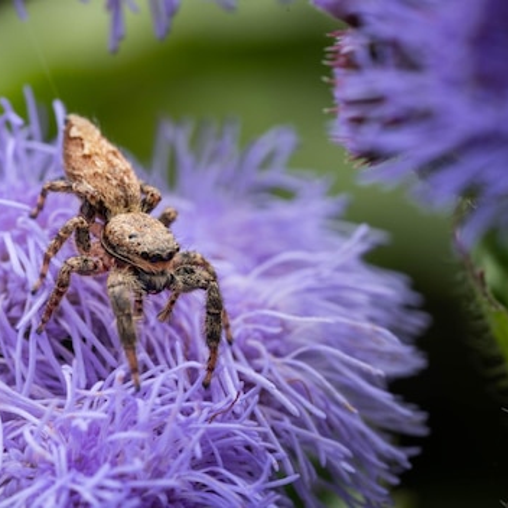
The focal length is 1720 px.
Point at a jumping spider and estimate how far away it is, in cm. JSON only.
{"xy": [123, 241], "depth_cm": 6.3}
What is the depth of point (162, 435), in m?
0.057
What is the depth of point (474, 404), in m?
0.092
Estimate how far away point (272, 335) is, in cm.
6.6
